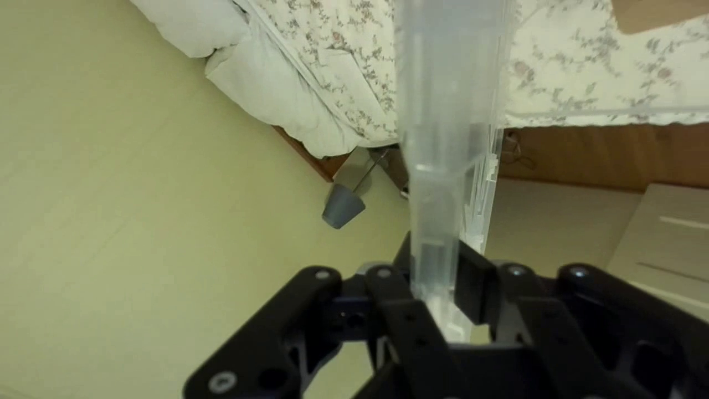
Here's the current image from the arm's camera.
The surface at (445, 254) closer than the surface at (607, 305)? Answer in JSON.
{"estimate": false}
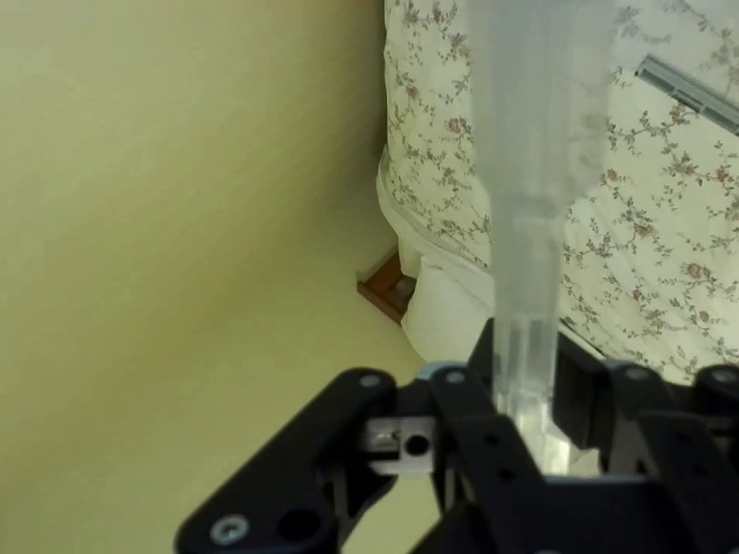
The surface at (201, 485) closer than the surface at (243, 172)? Answer in JSON.
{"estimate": false}
